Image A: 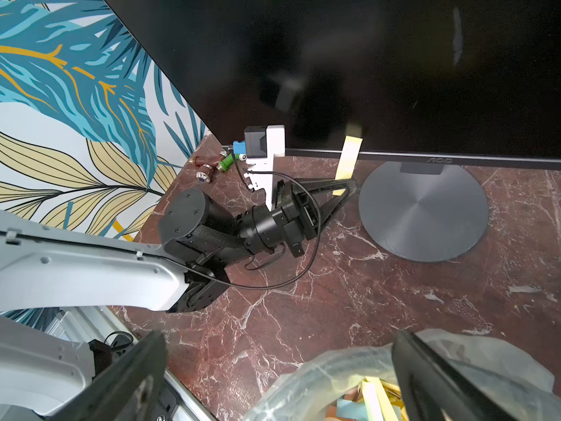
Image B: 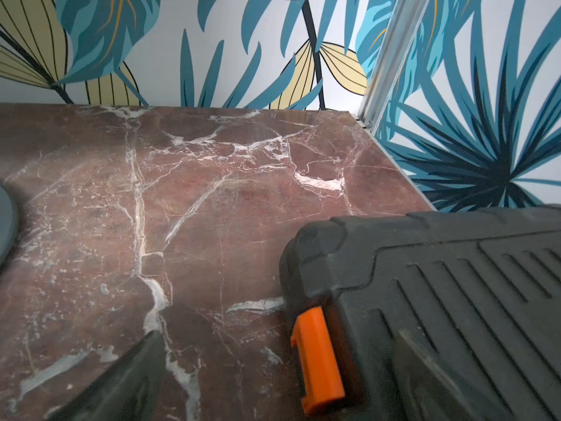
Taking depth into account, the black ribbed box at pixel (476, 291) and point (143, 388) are one hundred sixty millimetres apart.
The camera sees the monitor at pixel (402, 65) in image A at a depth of one hundred ninety millimetres.
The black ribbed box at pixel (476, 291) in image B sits one hundred twenty-eight millimetres from the camera.
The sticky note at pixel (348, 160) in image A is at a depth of three hundred thirteen millimetres.
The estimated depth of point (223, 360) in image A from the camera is four hundred nineteen millimetres.
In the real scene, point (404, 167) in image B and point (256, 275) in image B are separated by three hundred fifty-five millimetres, point to point.
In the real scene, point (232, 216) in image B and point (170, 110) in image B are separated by two hundred thirty-five millimetres, point to point.
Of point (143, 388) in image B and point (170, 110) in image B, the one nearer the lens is point (143, 388) in image B.
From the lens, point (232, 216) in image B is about two hundred forty-four millimetres away.
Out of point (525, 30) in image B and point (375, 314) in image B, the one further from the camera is point (525, 30) in image B.
